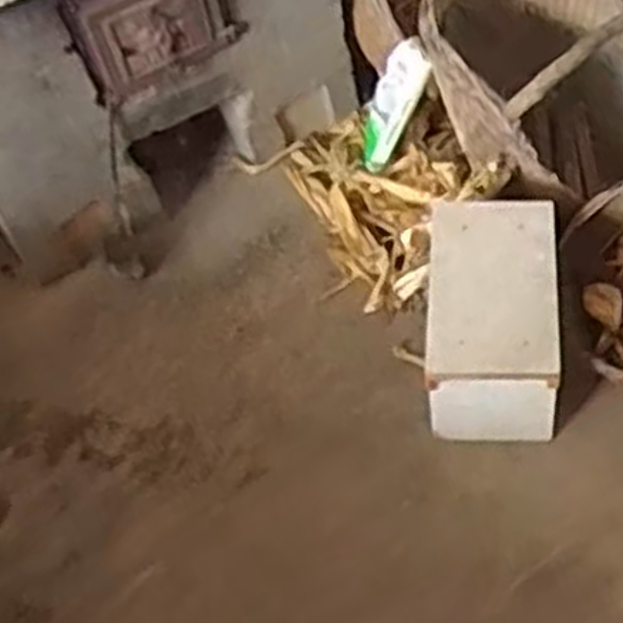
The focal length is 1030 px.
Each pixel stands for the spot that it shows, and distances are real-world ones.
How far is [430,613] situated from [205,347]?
71.1 centimetres

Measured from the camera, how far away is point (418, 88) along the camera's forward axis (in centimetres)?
196.6

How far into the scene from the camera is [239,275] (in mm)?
2138

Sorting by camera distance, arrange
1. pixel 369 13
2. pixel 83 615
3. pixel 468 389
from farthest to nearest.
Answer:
pixel 369 13
pixel 83 615
pixel 468 389

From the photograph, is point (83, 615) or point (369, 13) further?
point (369, 13)

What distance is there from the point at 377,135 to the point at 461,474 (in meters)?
0.729

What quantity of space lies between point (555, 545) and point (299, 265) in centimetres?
78.8

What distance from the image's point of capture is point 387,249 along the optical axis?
2.029 m

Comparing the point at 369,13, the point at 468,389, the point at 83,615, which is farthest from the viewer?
the point at 369,13

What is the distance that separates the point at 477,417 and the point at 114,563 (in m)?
0.660

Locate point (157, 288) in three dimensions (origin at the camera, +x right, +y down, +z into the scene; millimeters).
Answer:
(-303, -47, 2170)

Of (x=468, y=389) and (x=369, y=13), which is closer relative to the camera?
(x=468, y=389)

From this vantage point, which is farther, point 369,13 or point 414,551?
point 369,13

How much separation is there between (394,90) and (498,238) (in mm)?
511

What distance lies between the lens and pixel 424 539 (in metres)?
1.677

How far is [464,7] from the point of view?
2.006 meters

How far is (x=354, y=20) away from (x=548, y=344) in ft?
3.246

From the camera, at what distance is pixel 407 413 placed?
1.843m

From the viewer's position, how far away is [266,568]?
5.726 ft

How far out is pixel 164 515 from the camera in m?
1.836

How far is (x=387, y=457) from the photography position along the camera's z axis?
5.849ft

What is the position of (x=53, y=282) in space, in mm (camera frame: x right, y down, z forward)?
(-519, -59, 2248)

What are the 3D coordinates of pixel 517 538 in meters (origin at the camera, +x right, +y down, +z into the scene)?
(0.334, 0.370, 1.638)
